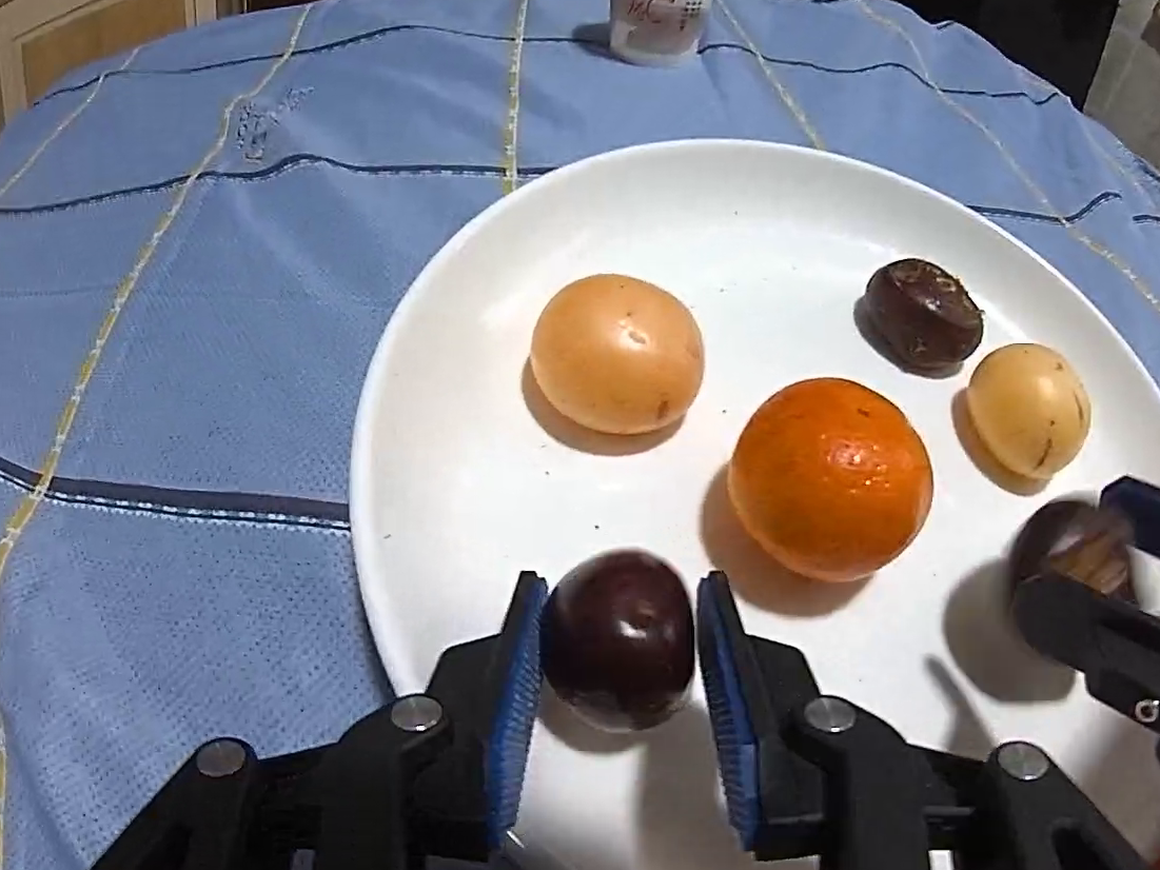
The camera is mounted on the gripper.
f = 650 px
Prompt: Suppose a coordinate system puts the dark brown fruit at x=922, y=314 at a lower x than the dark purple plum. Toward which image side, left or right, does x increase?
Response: left

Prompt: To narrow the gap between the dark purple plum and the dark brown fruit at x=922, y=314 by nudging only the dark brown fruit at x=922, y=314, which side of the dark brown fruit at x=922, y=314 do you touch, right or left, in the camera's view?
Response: right

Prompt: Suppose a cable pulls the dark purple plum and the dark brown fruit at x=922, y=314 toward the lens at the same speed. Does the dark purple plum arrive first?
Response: yes

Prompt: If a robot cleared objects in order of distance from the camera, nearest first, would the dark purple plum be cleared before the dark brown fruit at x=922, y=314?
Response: yes

